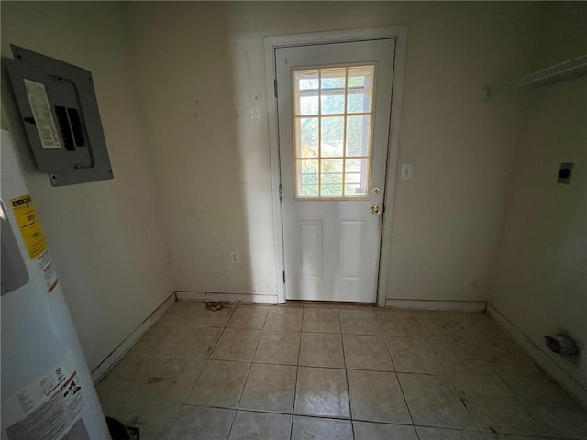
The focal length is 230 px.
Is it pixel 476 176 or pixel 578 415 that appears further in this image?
pixel 476 176

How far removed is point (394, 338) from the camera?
167 centimetres

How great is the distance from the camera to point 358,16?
4.87 feet

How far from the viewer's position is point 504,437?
1069mm

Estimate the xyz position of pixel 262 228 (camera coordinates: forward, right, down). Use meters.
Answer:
(1.95, -0.26, 0.07)

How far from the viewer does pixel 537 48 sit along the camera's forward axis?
144 centimetres

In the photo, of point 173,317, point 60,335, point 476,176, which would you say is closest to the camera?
point 60,335

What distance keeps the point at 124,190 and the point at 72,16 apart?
0.97 m

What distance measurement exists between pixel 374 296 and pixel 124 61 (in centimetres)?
264

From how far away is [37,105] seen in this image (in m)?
1.08

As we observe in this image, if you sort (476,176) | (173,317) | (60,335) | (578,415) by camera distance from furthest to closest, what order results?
(173,317), (476,176), (578,415), (60,335)

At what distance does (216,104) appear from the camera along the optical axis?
1712 millimetres

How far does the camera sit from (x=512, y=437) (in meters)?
1.07

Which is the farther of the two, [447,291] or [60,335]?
[447,291]

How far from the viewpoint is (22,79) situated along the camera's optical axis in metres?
1.03

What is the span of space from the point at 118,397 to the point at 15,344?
964 mm

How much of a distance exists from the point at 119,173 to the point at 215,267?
3.38ft

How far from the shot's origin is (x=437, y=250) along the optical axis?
183 cm

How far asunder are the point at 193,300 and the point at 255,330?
768 millimetres

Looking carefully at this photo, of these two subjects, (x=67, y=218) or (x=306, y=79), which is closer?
(x=67, y=218)

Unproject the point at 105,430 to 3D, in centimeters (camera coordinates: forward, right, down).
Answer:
(96, -79, 88)

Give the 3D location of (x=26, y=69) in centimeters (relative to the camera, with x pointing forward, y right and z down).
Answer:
(105, -122, -69)

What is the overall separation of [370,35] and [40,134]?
76.0 inches
